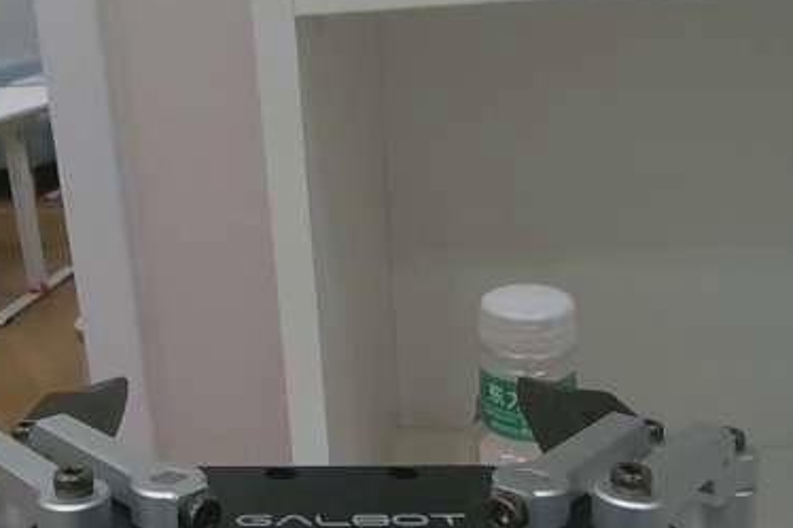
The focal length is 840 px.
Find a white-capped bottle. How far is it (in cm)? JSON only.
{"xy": [529, 329], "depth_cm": 33.9}
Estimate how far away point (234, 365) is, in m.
0.678
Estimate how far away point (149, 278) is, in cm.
67.6
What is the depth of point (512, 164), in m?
0.573
